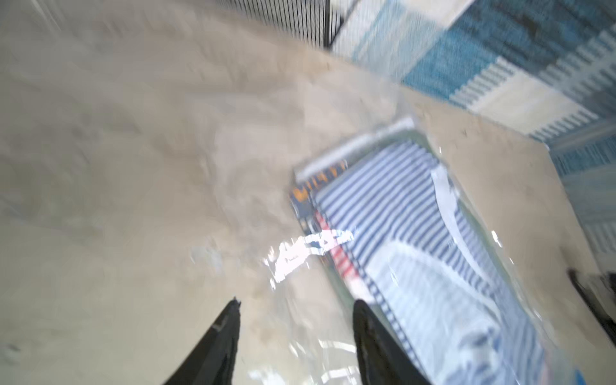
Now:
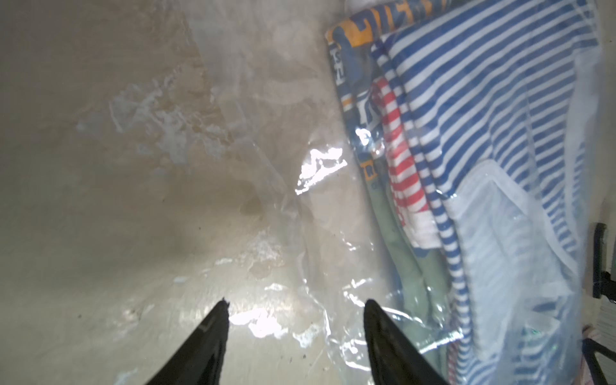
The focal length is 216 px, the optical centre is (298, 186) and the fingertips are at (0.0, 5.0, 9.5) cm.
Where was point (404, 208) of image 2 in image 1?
[344, 278]
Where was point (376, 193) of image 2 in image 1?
[331, 274]
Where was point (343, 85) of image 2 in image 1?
[300, 217]
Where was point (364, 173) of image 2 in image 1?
[322, 262]
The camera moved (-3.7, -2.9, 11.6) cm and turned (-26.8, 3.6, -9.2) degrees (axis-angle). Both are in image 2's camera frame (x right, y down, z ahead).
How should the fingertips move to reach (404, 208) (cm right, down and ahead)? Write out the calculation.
Same point in image 1: (344, 278)
Lens distortion: small
With the camera's turn undone = (344, 278) rotated by (26.8, -3.6, 9.2) degrees = (321, 176)
Disparity in x = 321 - 404 = -83 px
Pixels from centre = 321 - 298 = 23 px
Depth = (focal length * move right - pixels from centre * move ahead) / disparity = (216 * (-3.7) - 23 * 11.6) / (-83) = (-799.2 - 266.8) / (-83) = -1066 / (-83) = 12.8 cm
Right of the camera = (x - centre x) * depth / focal length = (404 - 298) * 12.8 / 216 = 6.3 cm
Down from the camera = (y - centre y) * depth / focal length = (208 - 186) * 12.8 / 216 = 1.3 cm
From the fingertips = (right, down, depth) - fingertips = (6.3, 1.3, 12.8) - (0.0, 5.0, 9.5) = (6.3, -3.7, 3.3) cm
Would closing now pinch that exact spot? no
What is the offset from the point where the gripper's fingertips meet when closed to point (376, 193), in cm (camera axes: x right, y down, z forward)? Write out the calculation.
Same point in image 1: (331, 274)
Lens distortion: small
With the camera's turn undone = (331, 274) rotated by (26.8, -3.6, 9.2) degrees = (310, 171)
Disparity in x = 310 - 376 = -66 px
Pixels from centre = 310 - 298 = 12 px
Depth = (focal length * move right - pixels from centre * move ahead) / disparity = (216 * (-3.7) - 12 * 11.6) / (-66) = (-799.2 - 139.2) / (-66) = -938.4 / (-66) = 14.2 cm
Right of the camera = (x - centre x) * depth / focal length = (376 - 298) * 14.2 / 216 = 5.1 cm
Down from the camera = (y - centre y) * depth / focal length = (193 - 186) * 14.2 / 216 = 0.5 cm
From the fingertips = (right, down, depth) - fingertips = (5.1, 0.5, 14.2) - (0.0, 5.0, 9.5) = (5.1, -4.5, 4.7) cm
Would closing now pinch that exact spot? no
